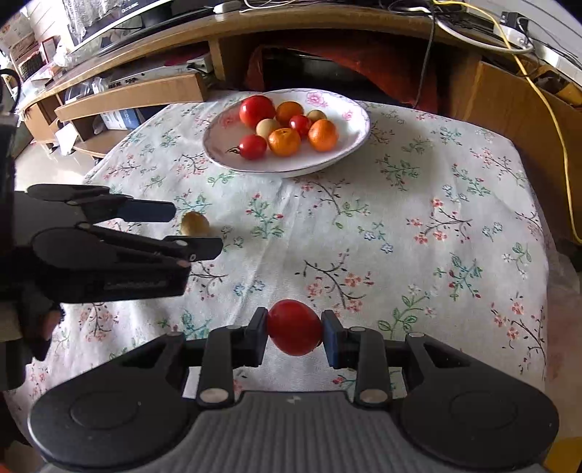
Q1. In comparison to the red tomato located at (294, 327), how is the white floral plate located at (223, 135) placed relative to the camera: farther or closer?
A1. farther

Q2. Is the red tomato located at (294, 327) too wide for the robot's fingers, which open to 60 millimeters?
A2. no

